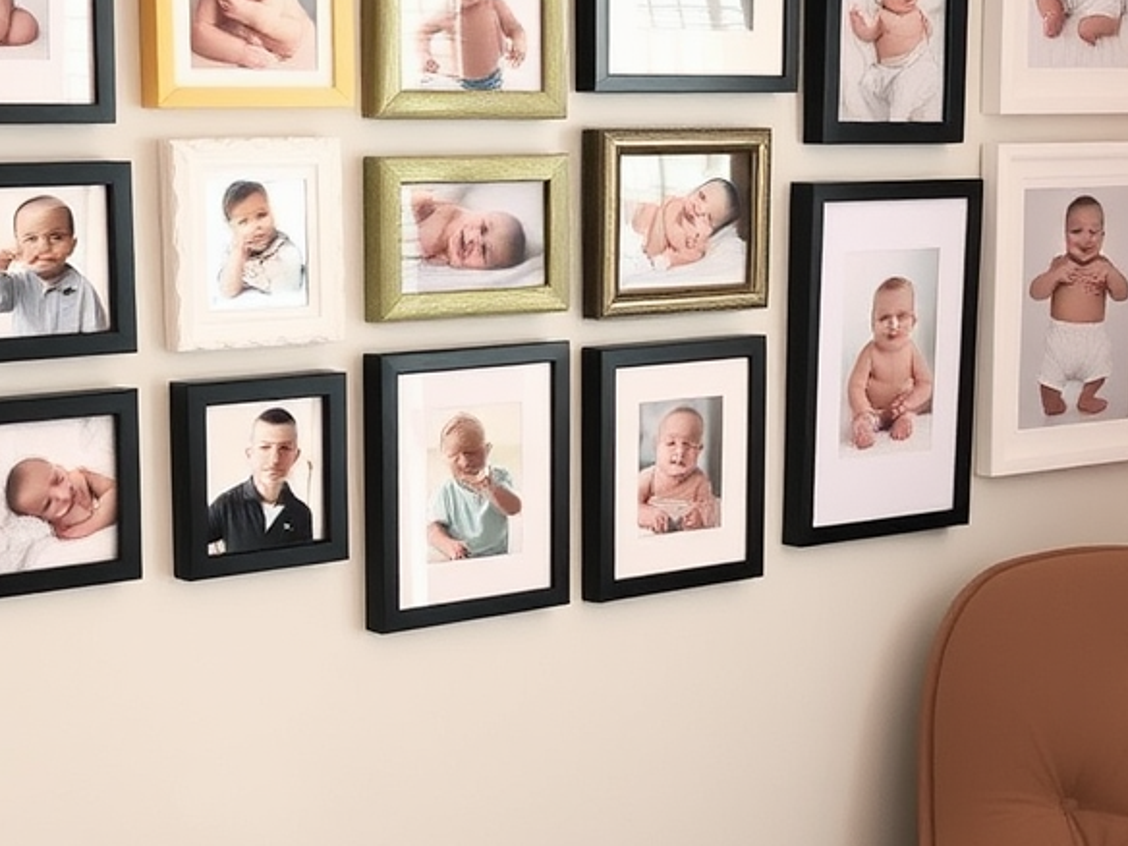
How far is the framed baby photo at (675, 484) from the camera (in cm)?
268.6
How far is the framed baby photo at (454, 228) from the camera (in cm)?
248.0
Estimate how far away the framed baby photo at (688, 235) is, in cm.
264.8
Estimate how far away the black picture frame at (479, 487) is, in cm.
250.8
